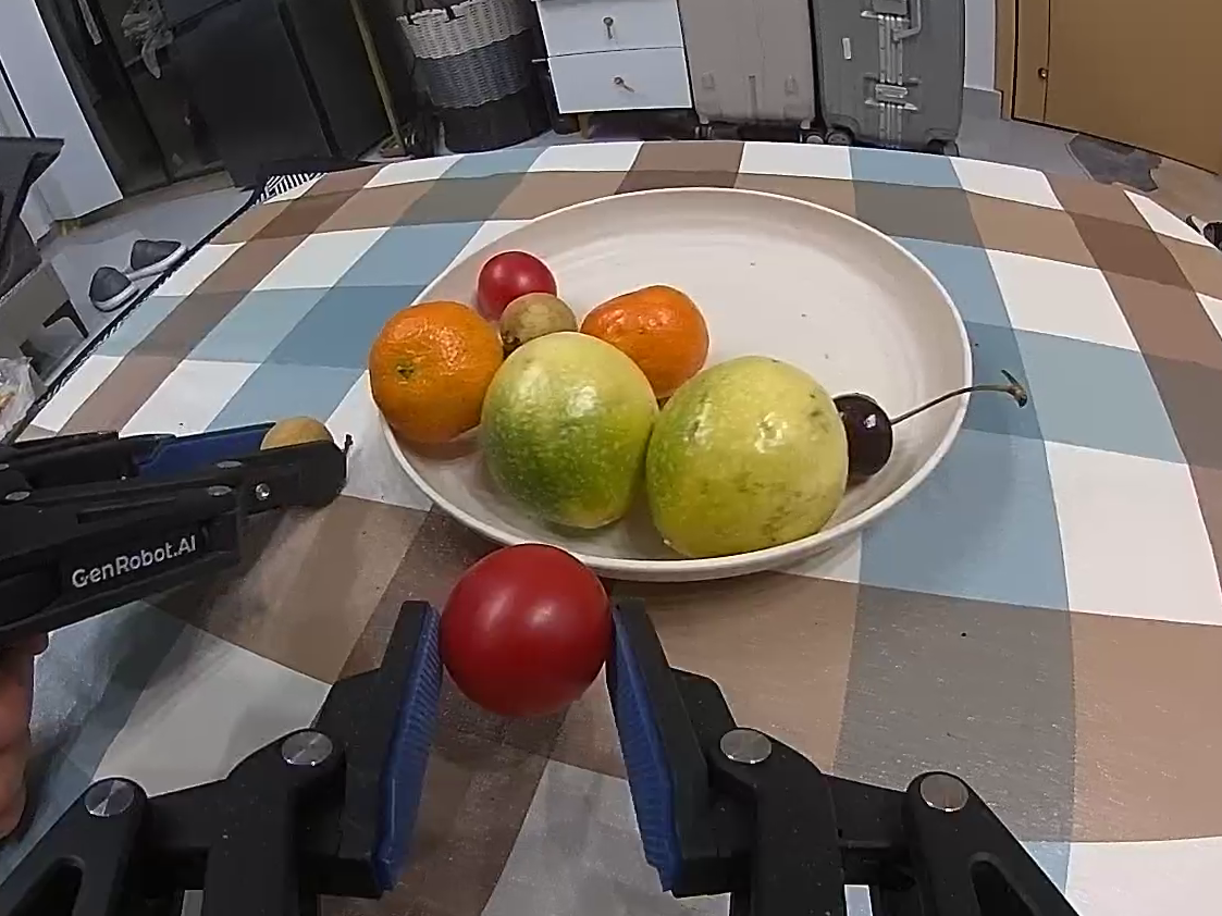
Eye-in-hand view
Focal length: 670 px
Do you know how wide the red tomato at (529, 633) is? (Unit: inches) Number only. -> 1.3
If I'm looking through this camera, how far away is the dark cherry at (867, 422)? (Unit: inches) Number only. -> 7.0
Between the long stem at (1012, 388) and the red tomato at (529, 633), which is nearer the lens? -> red tomato
